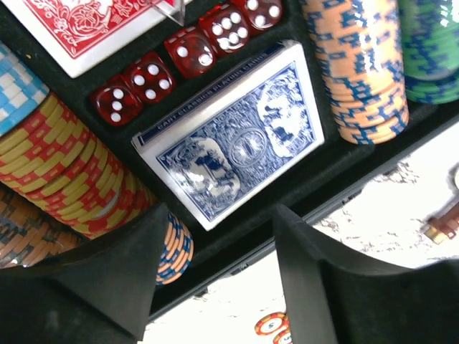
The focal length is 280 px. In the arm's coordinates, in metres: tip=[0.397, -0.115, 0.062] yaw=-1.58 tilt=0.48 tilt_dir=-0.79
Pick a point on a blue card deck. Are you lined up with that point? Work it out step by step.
Blue card deck: at (222, 146)
Spot straight below the gripper: (216, 205)
Gap right in the picture ≈ 0.005 m
Gap up in the picture ≈ 0.033 m
Picture right, in the arm's axes = (cos(yaw), sin(yaw)) = (cos(-1.58), sin(-1.58)) = (-0.009, -1.000)
Picture up, in the arm's axes = (-sin(yaw), cos(yaw)) = (1.000, -0.009)
Move = gap right * picture right + gap up * picture up = 0.005 * (-0.009, -1.000) + 0.033 * (1.000, -0.009) = (0.033, -0.005) m
Goal = tip + move = (0.397, -0.115) + (0.033, -0.005) = (0.430, -0.120) m
Length of the move = sqrt(0.033^2 + (-0.005)^2) = 0.033 m
Lined up (within 0.02 m)? 0.033 >= 0.02, so no
